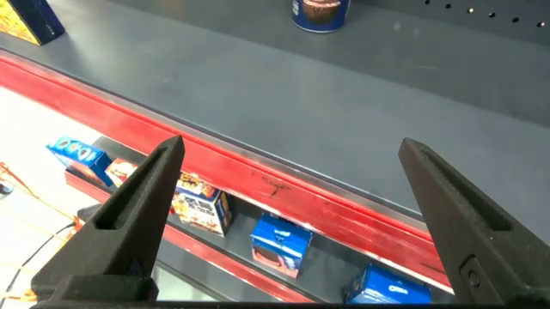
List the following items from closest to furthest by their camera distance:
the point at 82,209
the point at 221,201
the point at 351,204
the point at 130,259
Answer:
the point at 130,259 < the point at 351,204 < the point at 221,201 < the point at 82,209

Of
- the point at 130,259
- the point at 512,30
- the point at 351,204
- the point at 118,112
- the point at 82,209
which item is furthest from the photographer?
the point at 82,209

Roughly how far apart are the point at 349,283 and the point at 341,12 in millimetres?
454

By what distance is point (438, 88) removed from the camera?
1.034 feet

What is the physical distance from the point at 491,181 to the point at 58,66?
46.0 cm

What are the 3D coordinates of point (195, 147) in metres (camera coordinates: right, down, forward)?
(-0.076, -0.006, 0.277)

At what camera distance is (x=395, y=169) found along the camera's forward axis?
25.0cm

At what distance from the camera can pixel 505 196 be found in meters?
0.241

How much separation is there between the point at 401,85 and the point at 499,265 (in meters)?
0.285

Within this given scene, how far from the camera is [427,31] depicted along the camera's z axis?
1.253ft

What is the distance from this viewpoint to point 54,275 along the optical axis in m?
0.062

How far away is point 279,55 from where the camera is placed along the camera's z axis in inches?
13.25

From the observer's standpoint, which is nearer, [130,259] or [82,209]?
[130,259]

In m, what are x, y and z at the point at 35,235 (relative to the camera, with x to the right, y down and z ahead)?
(-1.021, 0.356, 1.195)

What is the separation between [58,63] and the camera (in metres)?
0.311

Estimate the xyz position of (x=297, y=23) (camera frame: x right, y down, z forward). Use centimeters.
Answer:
(3.4, -17.2, 36.6)

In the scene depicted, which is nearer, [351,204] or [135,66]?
[351,204]

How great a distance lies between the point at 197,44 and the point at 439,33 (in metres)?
0.329

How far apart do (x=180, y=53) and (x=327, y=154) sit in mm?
214

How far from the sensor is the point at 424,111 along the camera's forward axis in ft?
0.966

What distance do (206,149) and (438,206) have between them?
21.8 cm

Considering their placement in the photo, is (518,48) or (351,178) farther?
(518,48)

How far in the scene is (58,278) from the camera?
0.062 metres
